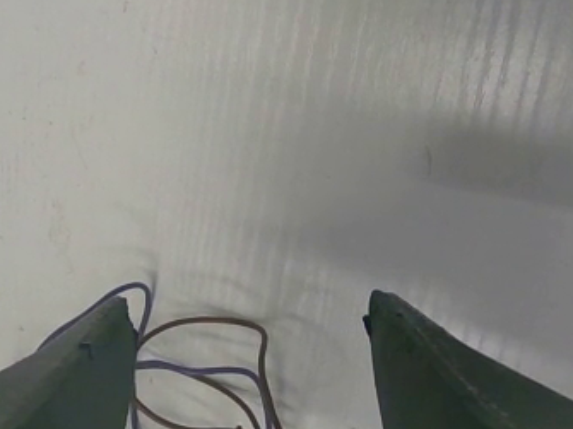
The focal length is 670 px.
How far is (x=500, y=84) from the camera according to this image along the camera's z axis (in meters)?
0.169

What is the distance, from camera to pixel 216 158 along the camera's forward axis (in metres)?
0.205

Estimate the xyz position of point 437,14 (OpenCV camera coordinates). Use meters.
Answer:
(0.038, -0.051, 0.172)

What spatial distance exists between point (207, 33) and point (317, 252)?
7.2 centimetres

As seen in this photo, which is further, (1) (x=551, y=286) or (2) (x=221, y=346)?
(2) (x=221, y=346)

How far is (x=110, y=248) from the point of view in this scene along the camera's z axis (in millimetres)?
229

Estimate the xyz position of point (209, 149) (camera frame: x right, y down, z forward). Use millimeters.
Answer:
(-24, -20, 206)

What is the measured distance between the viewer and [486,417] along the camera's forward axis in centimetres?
8.0

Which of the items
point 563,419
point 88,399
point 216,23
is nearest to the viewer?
point 563,419

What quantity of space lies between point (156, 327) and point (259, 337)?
37 mm

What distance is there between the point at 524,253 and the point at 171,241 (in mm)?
108

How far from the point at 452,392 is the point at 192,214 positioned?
0.136 m

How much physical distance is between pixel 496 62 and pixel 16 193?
0.171m

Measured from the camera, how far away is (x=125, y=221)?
0.733 ft

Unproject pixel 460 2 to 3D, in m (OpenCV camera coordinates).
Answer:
(0.043, -0.053, 0.169)

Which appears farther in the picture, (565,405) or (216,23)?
(216,23)

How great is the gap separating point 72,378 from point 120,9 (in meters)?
0.144

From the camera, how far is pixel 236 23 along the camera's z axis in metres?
0.194

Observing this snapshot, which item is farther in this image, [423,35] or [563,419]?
[423,35]

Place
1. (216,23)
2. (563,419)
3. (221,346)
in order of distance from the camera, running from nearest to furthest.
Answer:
1. (563,419)
2. (216,23)
3. (221,346)

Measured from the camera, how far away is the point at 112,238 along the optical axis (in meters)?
0.227

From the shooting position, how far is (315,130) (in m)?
0.190

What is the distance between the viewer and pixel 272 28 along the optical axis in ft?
0.623
